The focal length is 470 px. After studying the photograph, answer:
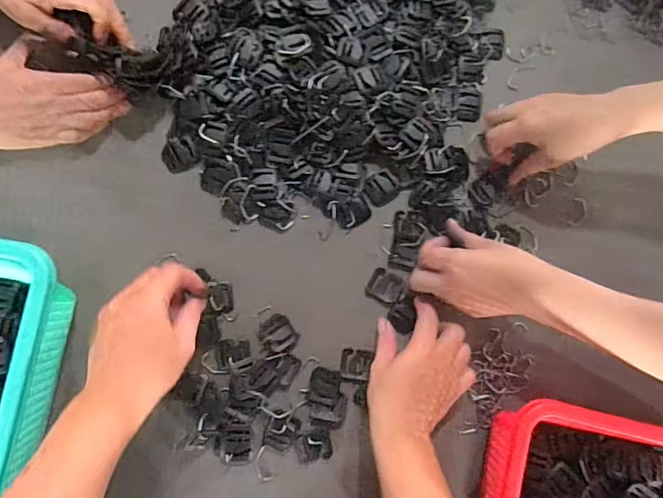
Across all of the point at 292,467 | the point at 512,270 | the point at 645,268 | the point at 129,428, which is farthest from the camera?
the point at 645,268

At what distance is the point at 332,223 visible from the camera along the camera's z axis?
49.3cm

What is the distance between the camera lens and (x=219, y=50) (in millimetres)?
492

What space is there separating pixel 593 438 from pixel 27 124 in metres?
0.626

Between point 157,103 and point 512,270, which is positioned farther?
point 157,103

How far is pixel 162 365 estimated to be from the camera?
1.121 ft

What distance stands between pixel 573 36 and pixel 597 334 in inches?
13.73

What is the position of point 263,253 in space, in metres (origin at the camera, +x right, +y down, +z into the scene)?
(-0.073, 0.005, 0.507)

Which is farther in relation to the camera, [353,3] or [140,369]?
[353,3]

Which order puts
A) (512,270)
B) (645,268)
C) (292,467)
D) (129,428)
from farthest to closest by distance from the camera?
(645,268) > (292,467) > (512,270) > (129,428)

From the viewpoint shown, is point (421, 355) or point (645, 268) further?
point (645, 268)

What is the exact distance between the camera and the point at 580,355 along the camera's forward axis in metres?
0.492

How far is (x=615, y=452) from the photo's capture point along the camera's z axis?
0.458 meters

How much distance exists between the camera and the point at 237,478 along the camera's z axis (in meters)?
0.456

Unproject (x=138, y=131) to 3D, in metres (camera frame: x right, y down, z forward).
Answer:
(-0.203, -0.123, 0.493)

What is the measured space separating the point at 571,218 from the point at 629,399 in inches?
7.77

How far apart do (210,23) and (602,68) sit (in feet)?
1.467

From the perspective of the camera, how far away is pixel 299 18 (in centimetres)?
50.1

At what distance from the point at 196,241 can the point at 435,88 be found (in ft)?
1.009

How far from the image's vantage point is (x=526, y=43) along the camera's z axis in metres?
0.540

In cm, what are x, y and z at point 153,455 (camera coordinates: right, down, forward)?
(-16.7, 19.3, 43.8)

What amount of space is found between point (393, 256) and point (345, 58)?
21.5 cm

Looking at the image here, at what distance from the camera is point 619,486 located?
0.458 meters
